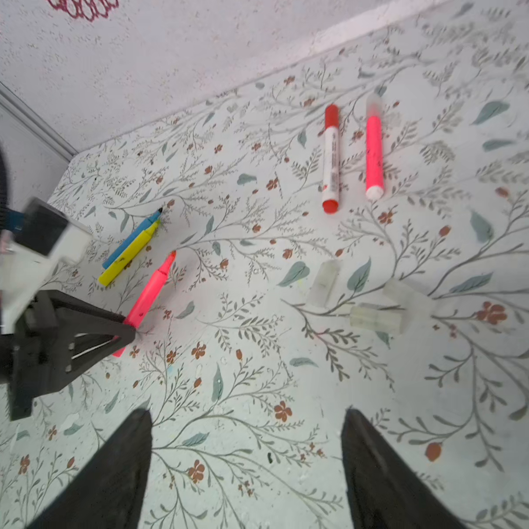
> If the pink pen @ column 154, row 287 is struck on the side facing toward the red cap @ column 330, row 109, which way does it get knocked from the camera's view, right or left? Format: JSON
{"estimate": "left"}
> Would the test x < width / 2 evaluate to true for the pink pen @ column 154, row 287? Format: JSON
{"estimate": "yes"}
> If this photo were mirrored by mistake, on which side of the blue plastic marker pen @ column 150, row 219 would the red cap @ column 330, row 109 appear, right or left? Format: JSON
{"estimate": "left"}
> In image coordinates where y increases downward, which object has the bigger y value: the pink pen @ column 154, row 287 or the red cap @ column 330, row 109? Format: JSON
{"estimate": "the pink pen"}
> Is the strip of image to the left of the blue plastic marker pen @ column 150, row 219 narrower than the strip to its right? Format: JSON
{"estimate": "yes"}
